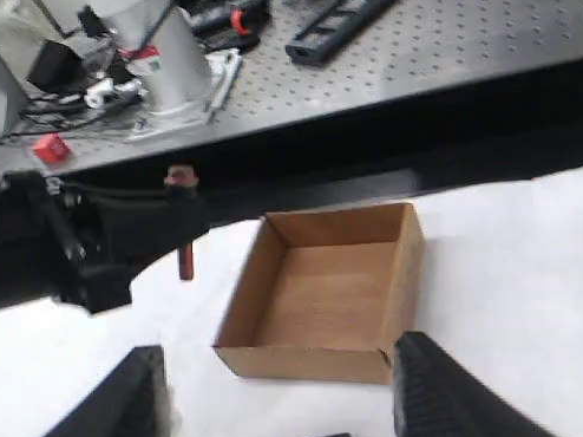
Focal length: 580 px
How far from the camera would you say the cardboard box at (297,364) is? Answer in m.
0.480

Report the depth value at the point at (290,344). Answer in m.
0.538

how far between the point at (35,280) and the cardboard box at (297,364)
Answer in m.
0.232

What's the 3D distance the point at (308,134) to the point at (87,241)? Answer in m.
0.407

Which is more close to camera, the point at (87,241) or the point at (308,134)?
point at (87,241)

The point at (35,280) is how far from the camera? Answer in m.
0.325

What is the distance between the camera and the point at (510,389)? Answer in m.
0.439

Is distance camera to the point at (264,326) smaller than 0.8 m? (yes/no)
yes

